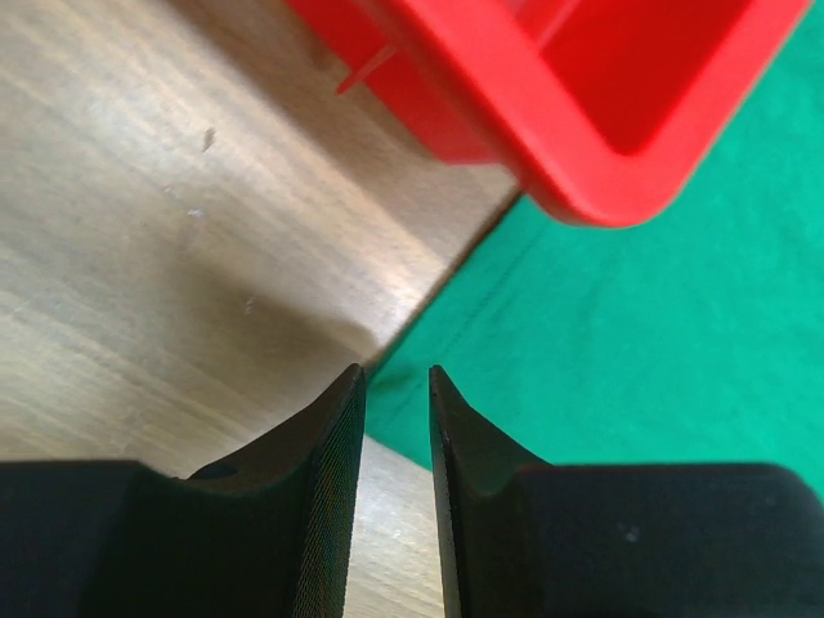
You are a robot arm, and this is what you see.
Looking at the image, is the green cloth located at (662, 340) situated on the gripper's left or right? right
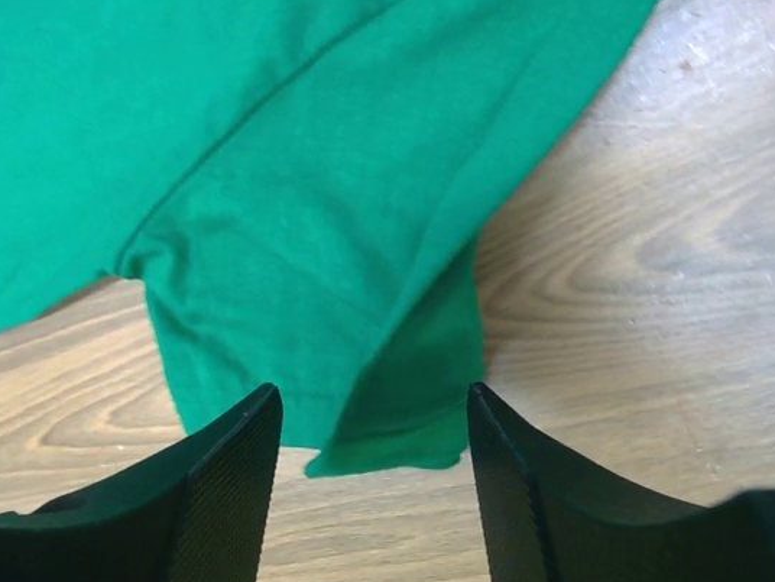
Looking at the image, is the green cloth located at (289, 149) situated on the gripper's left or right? left
